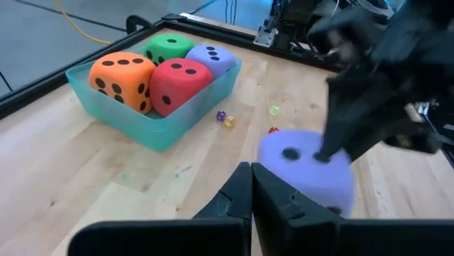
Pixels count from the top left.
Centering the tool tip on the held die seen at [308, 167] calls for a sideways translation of 60 millimetres to the right.
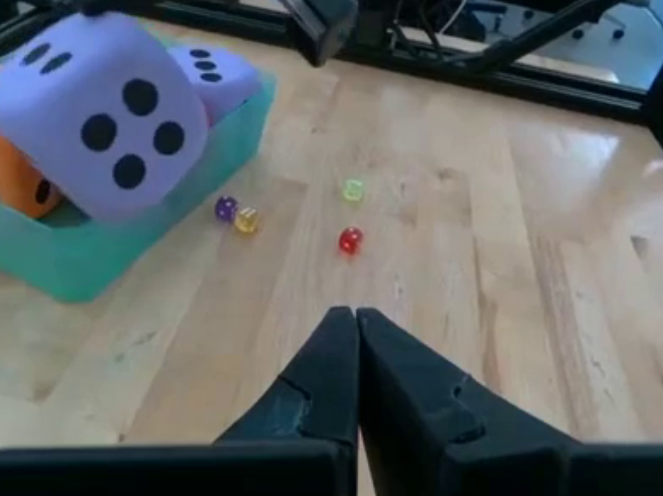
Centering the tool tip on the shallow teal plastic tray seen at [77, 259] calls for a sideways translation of 138 millimetres to the left.
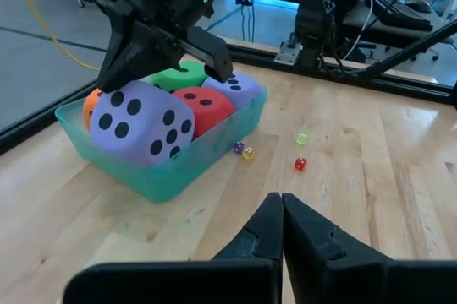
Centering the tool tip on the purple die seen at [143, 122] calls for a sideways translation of 126 millimetres to the left.
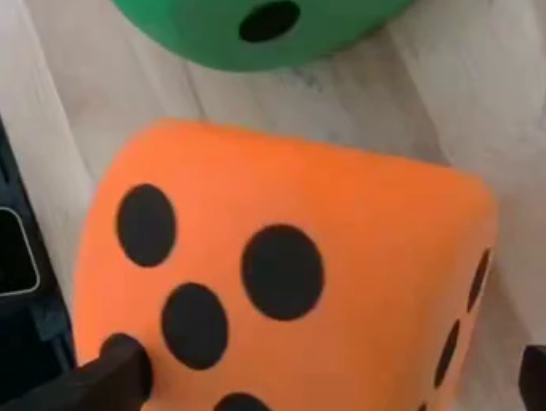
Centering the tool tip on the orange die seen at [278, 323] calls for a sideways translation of 11 millimetres to the left.
